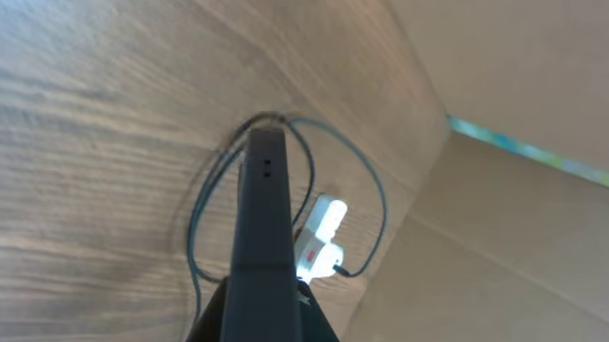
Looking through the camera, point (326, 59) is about 46.4 centimeters away.
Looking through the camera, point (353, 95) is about 54.3 centimeters away.
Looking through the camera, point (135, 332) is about 40.6 centimeters away.
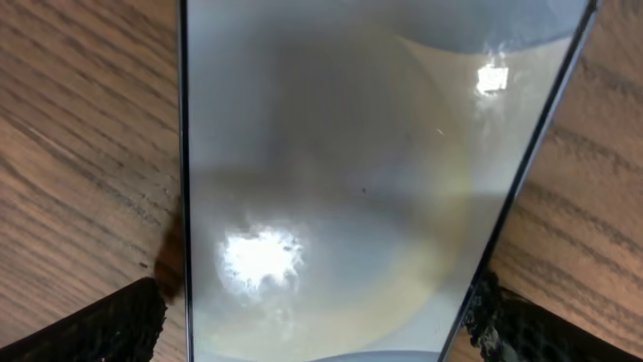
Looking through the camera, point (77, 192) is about 8.6 centimeters away.
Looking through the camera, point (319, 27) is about 6.8 centimeters away.
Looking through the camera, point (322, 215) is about 8.7 centimeters away.
